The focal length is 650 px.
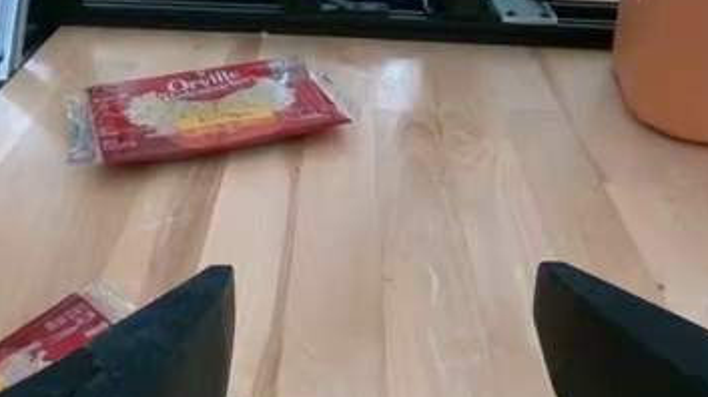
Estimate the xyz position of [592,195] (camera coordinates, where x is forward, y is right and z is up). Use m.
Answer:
(0.393, 0.141, 0.002)

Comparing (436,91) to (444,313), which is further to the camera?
(436,91)

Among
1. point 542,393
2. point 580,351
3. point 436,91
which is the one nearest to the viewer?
point 580,351

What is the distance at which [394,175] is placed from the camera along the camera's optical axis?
0.40 m

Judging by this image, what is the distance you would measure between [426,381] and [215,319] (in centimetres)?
20.1

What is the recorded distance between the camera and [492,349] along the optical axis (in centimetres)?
29.2

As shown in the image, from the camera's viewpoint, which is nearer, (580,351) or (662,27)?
(580,351)

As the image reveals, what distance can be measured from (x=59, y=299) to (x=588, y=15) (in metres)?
0.50

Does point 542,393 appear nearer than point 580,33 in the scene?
Yes

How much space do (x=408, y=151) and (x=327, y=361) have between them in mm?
178

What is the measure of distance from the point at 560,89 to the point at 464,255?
0.729 feet

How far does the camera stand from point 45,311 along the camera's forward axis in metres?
0.28

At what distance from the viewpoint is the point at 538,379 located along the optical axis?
280 millimetres

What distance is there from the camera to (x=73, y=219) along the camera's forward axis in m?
0.34

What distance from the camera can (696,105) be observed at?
42.5 cm

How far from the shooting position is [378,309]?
30.6 centimetres

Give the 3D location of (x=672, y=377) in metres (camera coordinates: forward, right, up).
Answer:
(0.073, 0.035, -0.019)

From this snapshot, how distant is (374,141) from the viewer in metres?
0.43

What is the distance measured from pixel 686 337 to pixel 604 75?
49.1 centimetres

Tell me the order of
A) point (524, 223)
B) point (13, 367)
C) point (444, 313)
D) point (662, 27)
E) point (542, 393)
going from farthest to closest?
1. point (662, 27)
2. point (524, 223)
3. point (444, 313)
4. point (542, 393)
5. point (13, 367)

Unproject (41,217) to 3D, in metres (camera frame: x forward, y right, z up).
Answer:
(0.344, -0.171, -0.010)

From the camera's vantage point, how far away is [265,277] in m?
0.32

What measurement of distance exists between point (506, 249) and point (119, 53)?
349 millimetres
